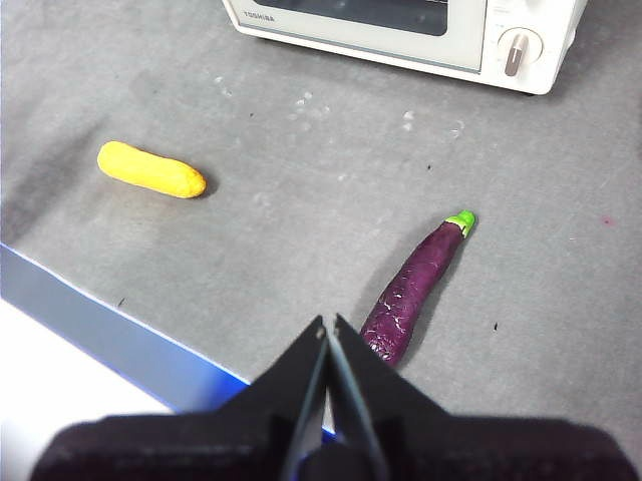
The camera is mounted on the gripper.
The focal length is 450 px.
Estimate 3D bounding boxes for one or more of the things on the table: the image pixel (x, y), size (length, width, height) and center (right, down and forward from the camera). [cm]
1. yellow corn cob: [126, 163]; [12.4, 3.5, 3.7]; [-17.7, -6.9, 48.7] cm

